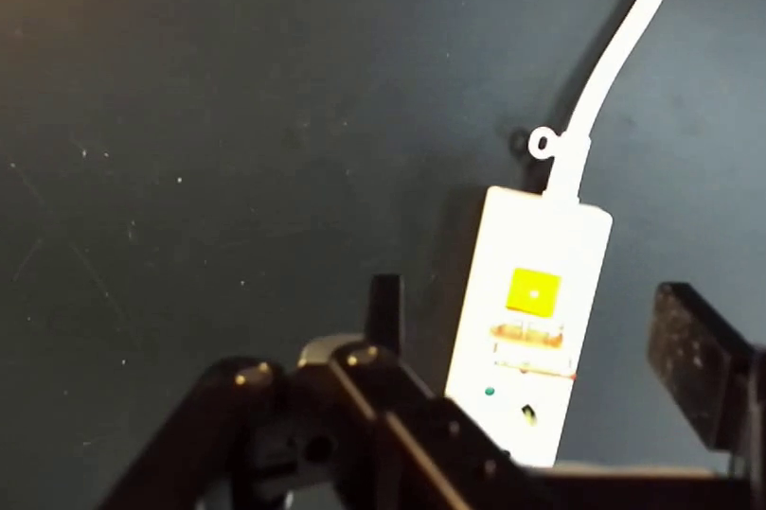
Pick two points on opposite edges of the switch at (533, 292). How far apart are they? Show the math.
Physical size ≈ 2.1 cm
Endpoints: (510, 287), (555, 297)
Apparent size = √((555 - 510)² + (297 - 287)²) = 46 px
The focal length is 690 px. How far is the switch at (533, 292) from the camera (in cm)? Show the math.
Depth = focal length · physical size / apparent size = 690 · 2.1 / 46 = 31.5 cm
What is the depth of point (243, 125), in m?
0.32
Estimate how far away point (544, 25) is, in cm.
31.6
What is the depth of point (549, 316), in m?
0.32
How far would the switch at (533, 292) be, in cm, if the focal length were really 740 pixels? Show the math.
Depth = focal length · physical size / apparent size = 740 · 2.1 / 46 = 33.8 cm
